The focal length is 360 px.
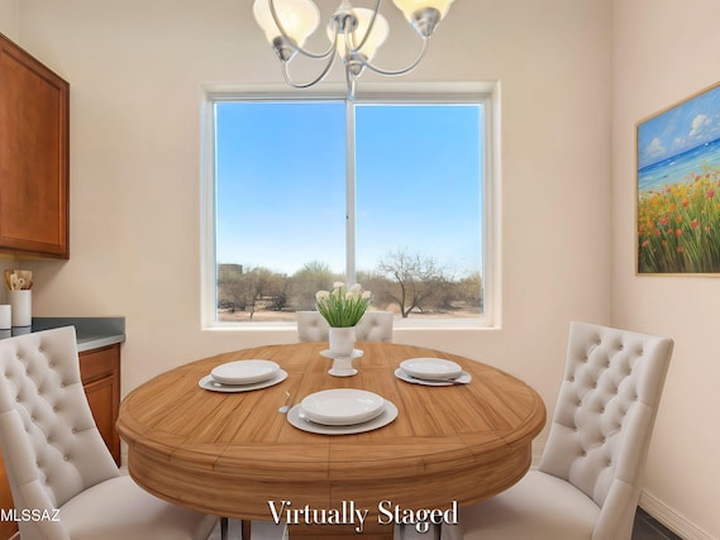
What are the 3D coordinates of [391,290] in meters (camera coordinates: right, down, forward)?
(0.21, 0.14, 2.49)

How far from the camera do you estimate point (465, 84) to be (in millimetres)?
2352

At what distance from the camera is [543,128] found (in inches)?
91.1

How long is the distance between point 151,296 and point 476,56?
2.54 metres

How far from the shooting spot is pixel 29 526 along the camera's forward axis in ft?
2.96

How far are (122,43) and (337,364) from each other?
2.44m

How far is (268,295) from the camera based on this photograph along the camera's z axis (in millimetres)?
2478

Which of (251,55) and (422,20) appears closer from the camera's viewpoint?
(422,20)

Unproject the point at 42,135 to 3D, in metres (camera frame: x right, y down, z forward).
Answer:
(-1.80, -0.76, 2.03)

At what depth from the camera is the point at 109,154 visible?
7.32ft

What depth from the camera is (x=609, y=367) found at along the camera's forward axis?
3.86ft

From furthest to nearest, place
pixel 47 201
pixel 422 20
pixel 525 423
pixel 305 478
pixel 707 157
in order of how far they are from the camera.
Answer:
1. pixel 47 201
2. pixel 707 157
3. pixel 422 20
4. pixel 525 423
5. pixel 305 478

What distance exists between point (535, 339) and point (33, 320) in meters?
3.13

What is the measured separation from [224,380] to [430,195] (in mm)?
1866

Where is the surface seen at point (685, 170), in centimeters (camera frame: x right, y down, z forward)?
(156, -48, 177)

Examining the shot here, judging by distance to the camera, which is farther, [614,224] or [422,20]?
[614,224]

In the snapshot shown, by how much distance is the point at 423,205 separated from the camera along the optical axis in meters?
2.51

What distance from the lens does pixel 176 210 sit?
226cm

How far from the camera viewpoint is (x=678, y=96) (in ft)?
5.94

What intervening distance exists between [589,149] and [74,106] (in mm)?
3216

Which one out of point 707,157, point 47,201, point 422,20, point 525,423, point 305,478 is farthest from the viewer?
point 47,201

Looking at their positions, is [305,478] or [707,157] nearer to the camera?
[305,478]

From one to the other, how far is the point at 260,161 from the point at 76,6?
4.64 ft
